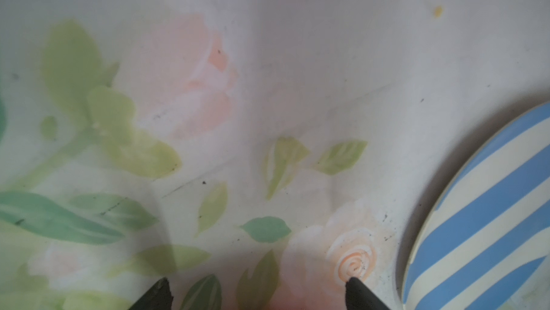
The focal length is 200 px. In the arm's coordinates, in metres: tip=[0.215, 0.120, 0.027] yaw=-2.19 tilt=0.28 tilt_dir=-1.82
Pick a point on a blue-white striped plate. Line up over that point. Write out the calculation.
Blue-white striped plate: pixel (485, 226)
Spot straight below the gripper: (251, 260)
Offset right in the picture ≈ 0.196 m
Offset up in the picture ≈ -0.016 m, ignoring height (the point only appears above the landing spot because of the viewpoint)
Picture right, in the arm's axes = (cos(yaw), sin(yaw)) = (cos(-2.19), sin(-2.19)) = (-0.580, -0.814)
Picture up, in the arm's axes = (-sin(yaw), cos(yaw)) = (0.814, -0.580)
Move = offset right · picture right + offset up · picture up = 0.196 · (-0.580, -0.814) + (-0.016) · (0.814, -0.580) = (-0.127, -0.150) m
Target = tip + move = (0.215, 0.120) + (-0.127, -0.150) = (0.088, -0.030) m
Distance to move = √((-0.127)² + (-0.150)²) = 0.197 m
Lined up before moving (within 0.02 m)? 0.197 ≥ 0.02, so no
